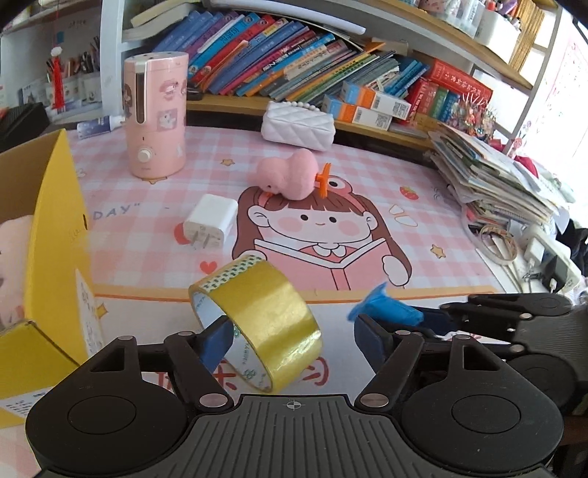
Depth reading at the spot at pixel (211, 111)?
The spot at pixel (211, 111) sits about 476 millimeters away.

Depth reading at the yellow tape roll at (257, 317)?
The yellow tape roll at (257, 317) sits about 135 millimeters away.

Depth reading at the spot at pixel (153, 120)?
The spot at pixel (153, 120) sits about 266 millimeters away.

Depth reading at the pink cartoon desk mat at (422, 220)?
The pink cartoon desk mat at (422, 220) sits about 397 millimeters away.

